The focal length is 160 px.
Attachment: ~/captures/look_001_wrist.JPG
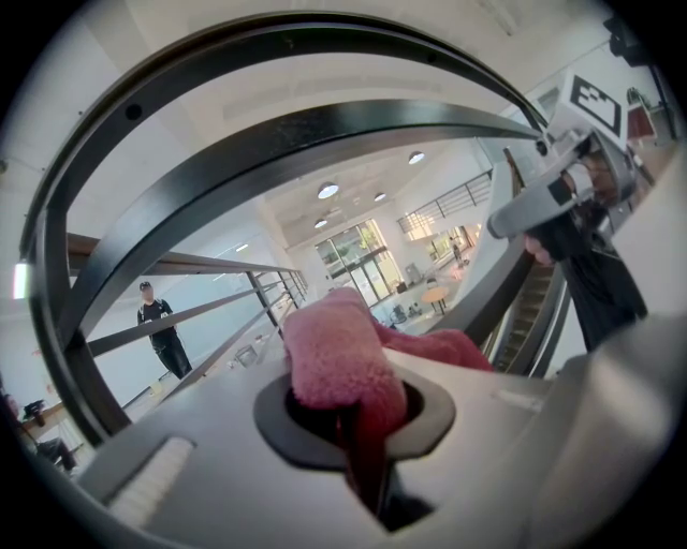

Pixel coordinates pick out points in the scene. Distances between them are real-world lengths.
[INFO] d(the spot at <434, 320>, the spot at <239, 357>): 18 feet.
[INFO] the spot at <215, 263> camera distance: 2 feet.
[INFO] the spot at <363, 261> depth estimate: 24 feet.
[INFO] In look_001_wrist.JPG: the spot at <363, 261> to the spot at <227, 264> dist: 22 feet.
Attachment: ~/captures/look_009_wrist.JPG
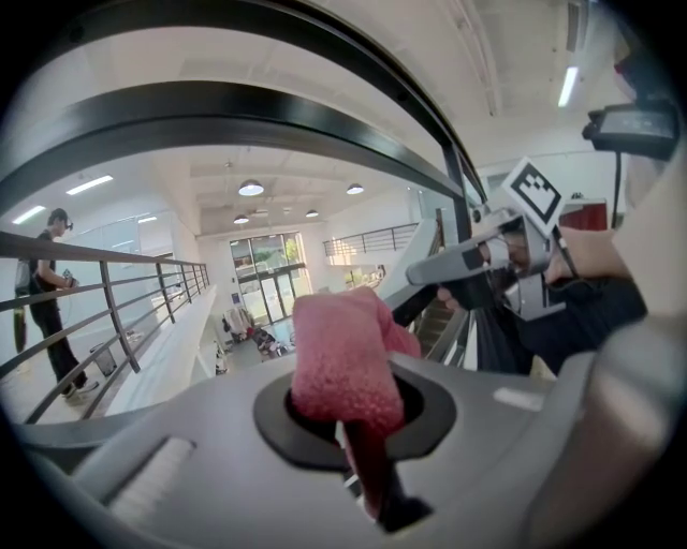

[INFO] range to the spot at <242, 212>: 18 feet.
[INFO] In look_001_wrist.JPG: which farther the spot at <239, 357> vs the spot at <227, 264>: The spot at <239, 357>.
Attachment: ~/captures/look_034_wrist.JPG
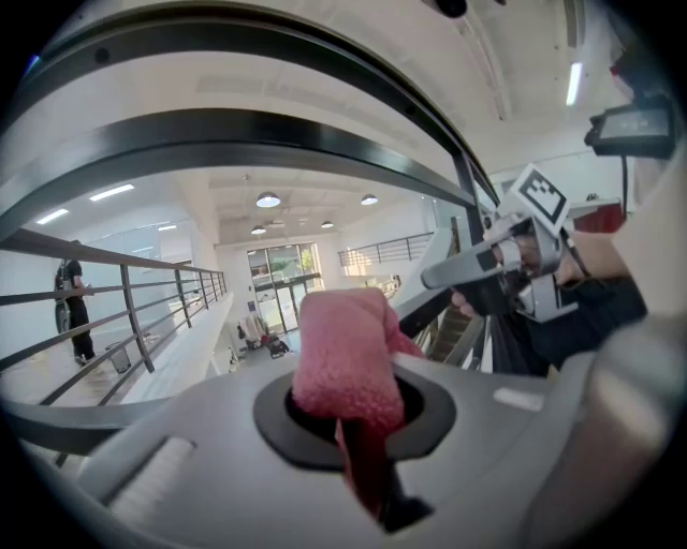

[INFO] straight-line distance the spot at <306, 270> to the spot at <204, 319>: 19 feet.
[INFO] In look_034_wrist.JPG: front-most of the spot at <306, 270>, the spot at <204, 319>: The spot at <204, 319>.
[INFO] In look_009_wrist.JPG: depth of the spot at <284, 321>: 23 feet.
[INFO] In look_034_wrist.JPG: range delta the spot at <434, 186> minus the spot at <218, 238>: -17 feet.
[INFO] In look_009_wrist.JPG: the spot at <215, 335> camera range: 17 feet.
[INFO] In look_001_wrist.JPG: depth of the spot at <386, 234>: 23 feet.
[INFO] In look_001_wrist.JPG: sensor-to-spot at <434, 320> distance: 16 feet.
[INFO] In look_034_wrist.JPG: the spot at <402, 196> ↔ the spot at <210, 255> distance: 23 feet.
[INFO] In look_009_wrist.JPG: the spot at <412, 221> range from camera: 16 feet.
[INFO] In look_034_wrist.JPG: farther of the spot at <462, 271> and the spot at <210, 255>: The spot at <210, 255>.
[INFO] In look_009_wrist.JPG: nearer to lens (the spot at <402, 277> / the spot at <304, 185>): The spot at <402, 277>.
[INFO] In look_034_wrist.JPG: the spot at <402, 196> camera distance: 17 feet.
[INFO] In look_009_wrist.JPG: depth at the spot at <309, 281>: 26 feet.
